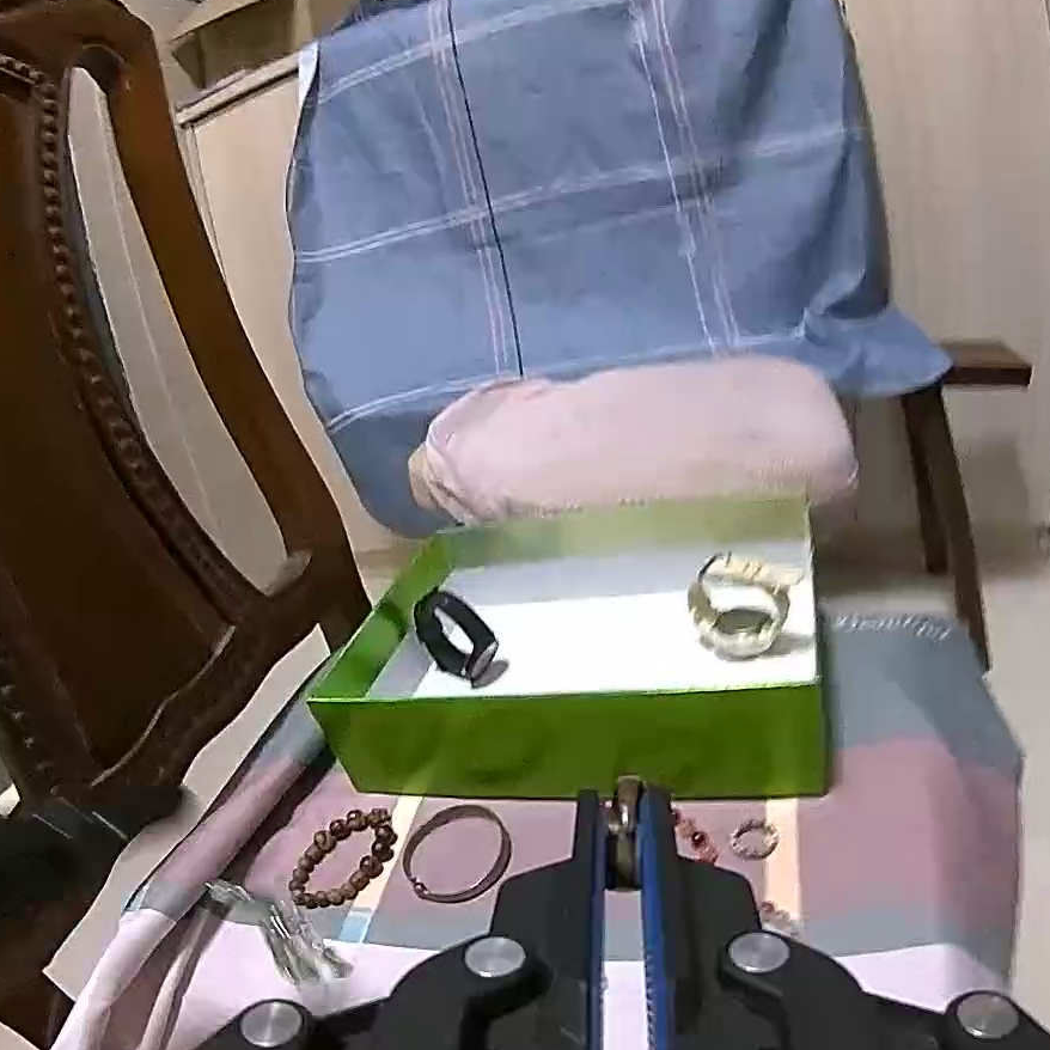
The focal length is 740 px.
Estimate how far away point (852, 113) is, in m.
0.860
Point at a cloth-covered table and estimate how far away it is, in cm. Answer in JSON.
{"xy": [890, 806], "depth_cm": 33.6}
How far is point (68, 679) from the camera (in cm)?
29.8
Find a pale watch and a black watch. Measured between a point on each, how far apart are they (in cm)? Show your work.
Pale watch: pixel (740, 615), depth ~ 46.7 cm
Black watch: pixel (459, 641), depth ~ 52.3 cm
Difference in the image plane ~ 19.4 cm
Depth difference = 52.3 - 46.7 = 5.6 cm
Straight-line distance = sqrt(difference in the image plane**2 + depth difference**2) = sqrt(19.4**2 + 5.6**2) = 20.2 cm
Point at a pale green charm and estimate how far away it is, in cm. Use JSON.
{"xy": [292, 932], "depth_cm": 33.1}
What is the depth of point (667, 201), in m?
0.992
